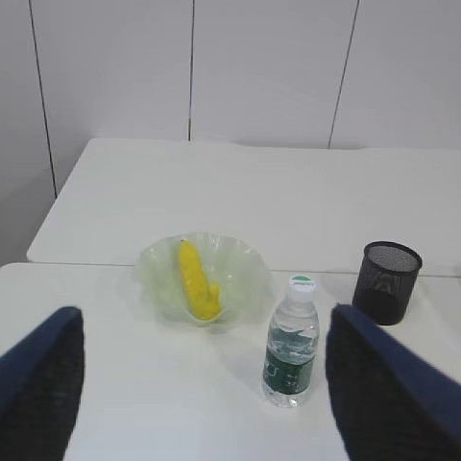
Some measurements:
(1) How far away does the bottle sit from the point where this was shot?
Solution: roughly 55.1 cm
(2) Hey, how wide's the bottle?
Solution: roughly 5.8 cm
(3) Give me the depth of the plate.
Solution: roughly 78.1 cm
